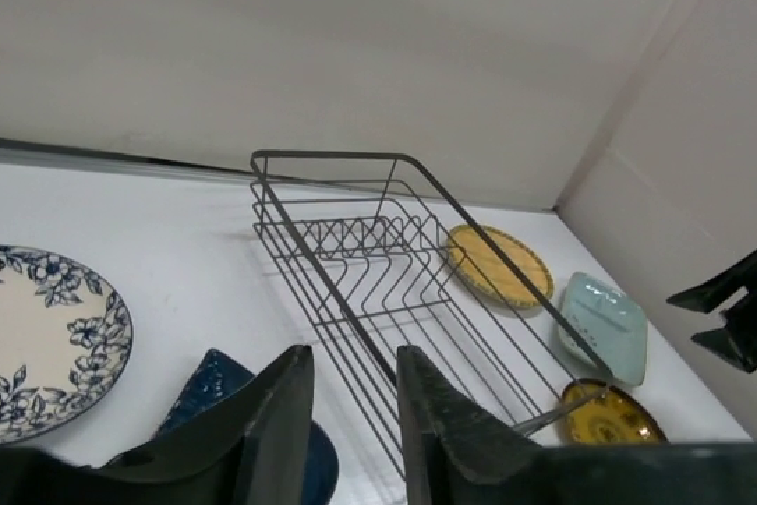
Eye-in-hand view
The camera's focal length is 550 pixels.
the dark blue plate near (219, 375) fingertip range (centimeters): 35.6
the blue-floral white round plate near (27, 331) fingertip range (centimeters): 43.4
